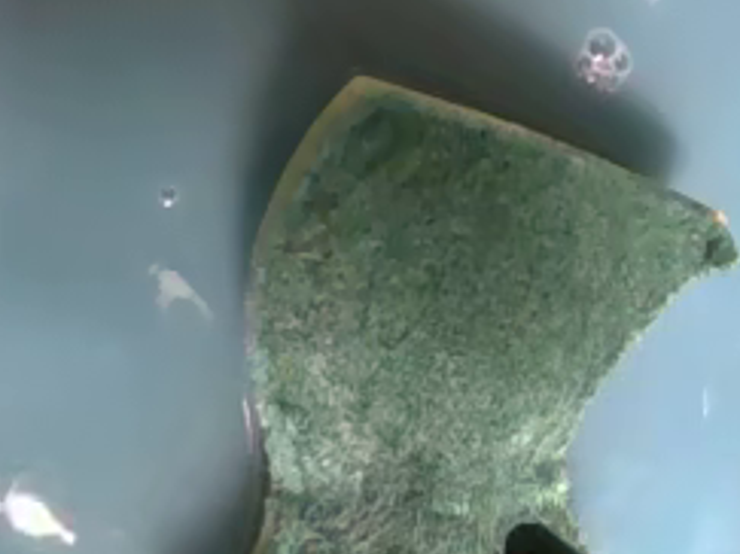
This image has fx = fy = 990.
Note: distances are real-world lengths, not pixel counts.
[request] What distance is there between the spot at [376, 159] and the spot at [637, 10]? Tell me briefly.
[reply] About 6.3 cm apart.
[request] Estimate the real-world distance between the spot at [598, 144] and the spot at [595, 394]. Tell me briefly.
[reply] Somewhere around 4.6 cm.
[request] How far is the spot at [25, 336] from where the picture was taken? Answer in a sentence.
[reply] It's 16.5 cm away.
[request] Of the two, the spot at [376, 159] and the spot at [637, 10], which one is farther back? Answer in a sentence.
[reply] The more distant is the spot at [637, 10].
[request] What's the range from the camera to the spot at [595, 394]? Tell me briefly.
[reply] Maybe 16.6 cm.
[request] Give me the range from the camera to the spot at [290, 156]. Tell me briefly.
[reply] Roughly 15.6 cm from the viewpoint.
[request] Find the distance between the spot at [175, 357] and the camera. Tell me briefly.
[reply] 17.2 cm from the camera.
